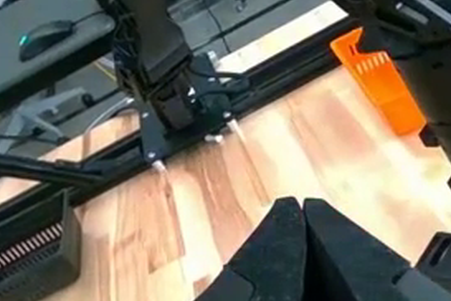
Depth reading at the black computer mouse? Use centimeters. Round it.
103 cm
